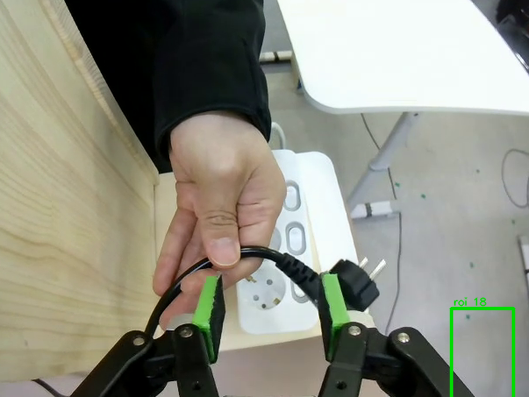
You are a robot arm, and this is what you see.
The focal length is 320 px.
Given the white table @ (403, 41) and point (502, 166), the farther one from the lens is point (502, 166).
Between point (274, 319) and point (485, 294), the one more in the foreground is point (274, 319).
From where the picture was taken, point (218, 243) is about 6.4 inches away.
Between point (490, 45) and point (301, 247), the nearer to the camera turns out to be point (301, 247).
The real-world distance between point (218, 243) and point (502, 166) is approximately 76.3 inches.
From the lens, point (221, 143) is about 6.8 inches away.
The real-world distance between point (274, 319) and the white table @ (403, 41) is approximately 22.7 inches.
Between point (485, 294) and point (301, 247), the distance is 56.2 inches.
